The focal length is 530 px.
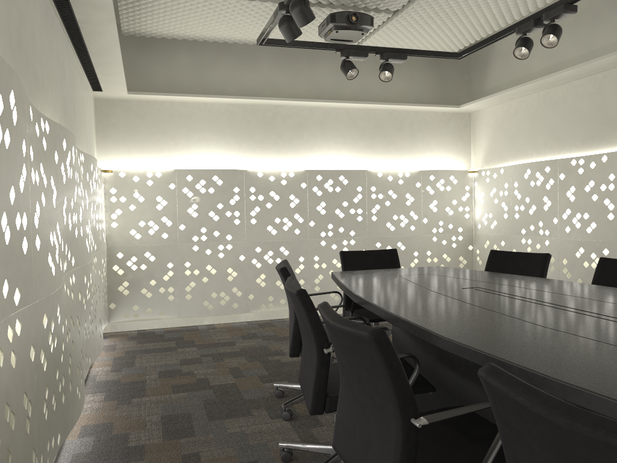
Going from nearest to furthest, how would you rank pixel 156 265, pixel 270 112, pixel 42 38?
pixel 42 38 < pixel 156 265 < pixel 270 112

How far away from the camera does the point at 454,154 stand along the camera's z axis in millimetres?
5597

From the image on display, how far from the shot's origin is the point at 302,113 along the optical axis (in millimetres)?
5111

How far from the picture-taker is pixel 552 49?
449 centimetres

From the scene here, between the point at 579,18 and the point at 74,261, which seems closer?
the point at 74,261

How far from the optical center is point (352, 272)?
3179mm

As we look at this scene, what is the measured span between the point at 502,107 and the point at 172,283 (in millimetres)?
3500

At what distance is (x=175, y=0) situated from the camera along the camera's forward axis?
3.71 meters

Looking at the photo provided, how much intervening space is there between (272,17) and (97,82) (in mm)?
1779

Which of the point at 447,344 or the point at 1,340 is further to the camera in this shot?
the point at 447,344

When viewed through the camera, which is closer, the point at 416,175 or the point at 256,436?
the point at 256,436

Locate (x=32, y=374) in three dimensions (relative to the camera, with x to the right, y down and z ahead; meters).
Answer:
(-0.83, 0.43, 1.61)

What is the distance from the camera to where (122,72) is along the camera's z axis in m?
3.75

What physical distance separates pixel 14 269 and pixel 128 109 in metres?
3.47

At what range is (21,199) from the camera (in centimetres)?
153

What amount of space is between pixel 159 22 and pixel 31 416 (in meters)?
3.33

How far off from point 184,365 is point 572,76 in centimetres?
359

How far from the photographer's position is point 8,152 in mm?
1368

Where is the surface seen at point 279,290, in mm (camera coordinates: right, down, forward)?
(-271, 551, 4962)

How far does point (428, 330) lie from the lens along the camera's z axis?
1.63 meters

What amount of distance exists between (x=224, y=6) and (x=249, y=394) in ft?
8.73

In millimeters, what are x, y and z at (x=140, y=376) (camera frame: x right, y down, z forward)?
(-1061, 916, 3379)

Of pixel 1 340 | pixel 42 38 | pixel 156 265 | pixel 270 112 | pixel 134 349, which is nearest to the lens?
pixel 1 340
